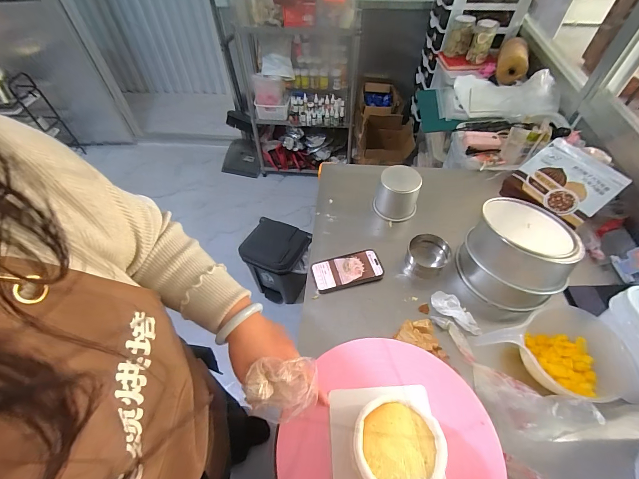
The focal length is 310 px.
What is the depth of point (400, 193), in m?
0.765
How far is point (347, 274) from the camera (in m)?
0.710
